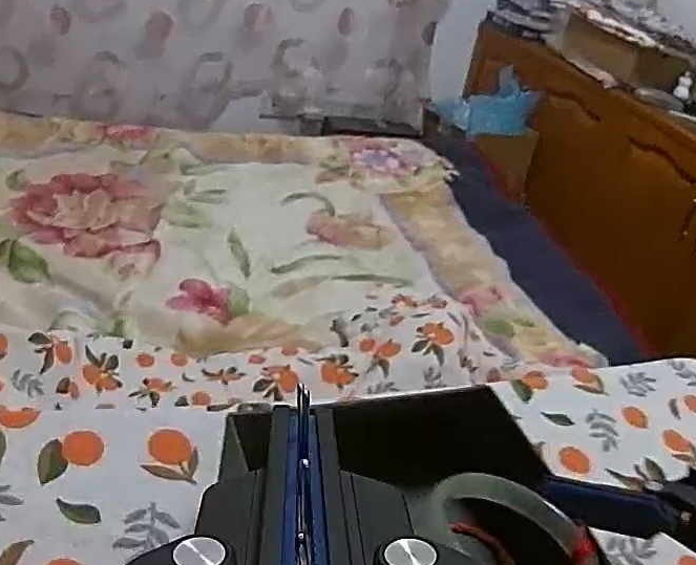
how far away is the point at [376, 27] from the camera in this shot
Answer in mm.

2029 millimeters.

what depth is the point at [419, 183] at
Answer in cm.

132.6 centimeters.

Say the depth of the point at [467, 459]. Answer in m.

0.305 meters.

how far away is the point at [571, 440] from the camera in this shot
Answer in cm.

36.6 centimeters.

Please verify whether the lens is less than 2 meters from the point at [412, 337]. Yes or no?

Yes.

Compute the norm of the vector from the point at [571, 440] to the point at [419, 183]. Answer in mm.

1006 millimeters.

